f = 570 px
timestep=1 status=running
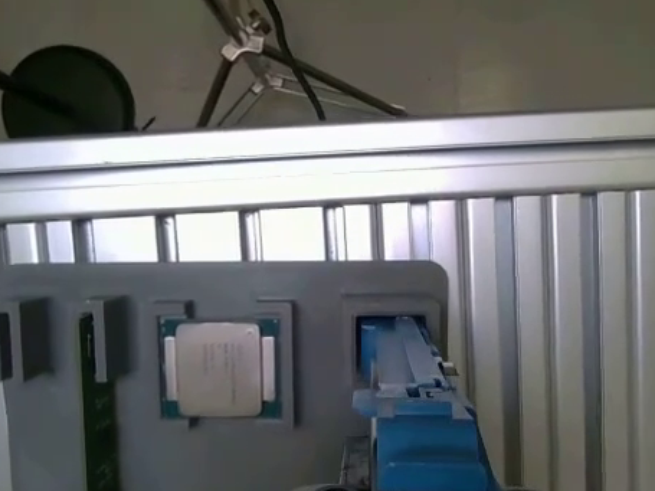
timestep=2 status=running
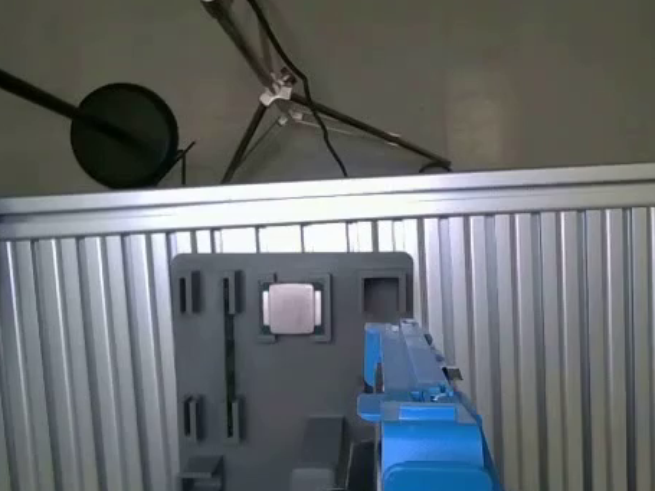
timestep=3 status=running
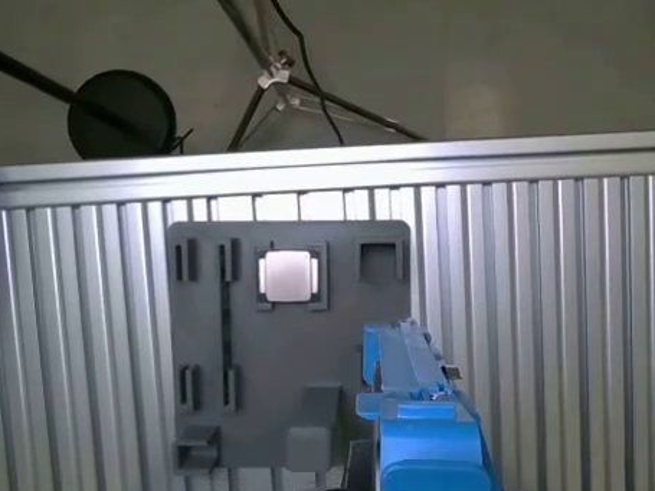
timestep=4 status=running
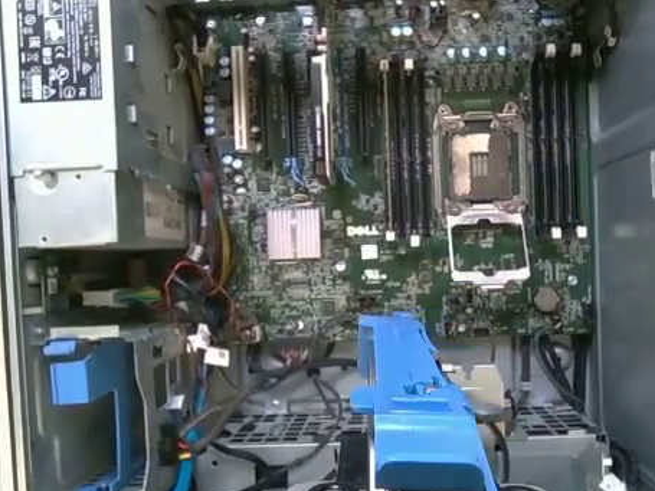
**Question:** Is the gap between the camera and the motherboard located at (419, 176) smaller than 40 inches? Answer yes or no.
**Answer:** yes

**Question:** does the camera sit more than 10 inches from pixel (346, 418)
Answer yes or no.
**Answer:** yes

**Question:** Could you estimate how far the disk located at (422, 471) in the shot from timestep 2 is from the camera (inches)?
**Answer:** 4.0 inches

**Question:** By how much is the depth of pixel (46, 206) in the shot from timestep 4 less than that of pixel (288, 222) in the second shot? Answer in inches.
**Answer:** 5.4 inches

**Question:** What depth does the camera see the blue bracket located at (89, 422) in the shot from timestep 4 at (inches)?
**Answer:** 16.7 inches

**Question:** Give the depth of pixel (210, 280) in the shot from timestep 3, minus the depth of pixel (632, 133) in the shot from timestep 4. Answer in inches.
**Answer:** 3.6 inches

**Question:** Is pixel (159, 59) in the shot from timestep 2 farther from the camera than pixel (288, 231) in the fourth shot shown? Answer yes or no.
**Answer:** yes

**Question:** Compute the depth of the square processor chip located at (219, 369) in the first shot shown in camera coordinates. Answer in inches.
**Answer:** 9.9 inches

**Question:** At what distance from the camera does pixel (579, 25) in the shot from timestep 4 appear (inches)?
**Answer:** 18.5 inches

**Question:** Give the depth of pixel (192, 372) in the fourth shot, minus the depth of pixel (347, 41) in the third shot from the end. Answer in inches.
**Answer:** -33.4 inches

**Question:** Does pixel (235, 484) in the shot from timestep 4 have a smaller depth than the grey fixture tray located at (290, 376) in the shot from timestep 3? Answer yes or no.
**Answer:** yes

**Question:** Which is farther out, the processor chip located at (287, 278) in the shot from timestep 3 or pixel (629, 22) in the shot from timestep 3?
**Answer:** pixel (629, 22) in the shot from timestep 3

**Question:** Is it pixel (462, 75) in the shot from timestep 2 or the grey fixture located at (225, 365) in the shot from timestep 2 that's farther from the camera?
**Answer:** pixel (462, 75) in the shot from timestep 2

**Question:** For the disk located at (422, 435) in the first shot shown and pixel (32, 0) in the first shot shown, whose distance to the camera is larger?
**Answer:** pixel (32, 0) in the first shot shown

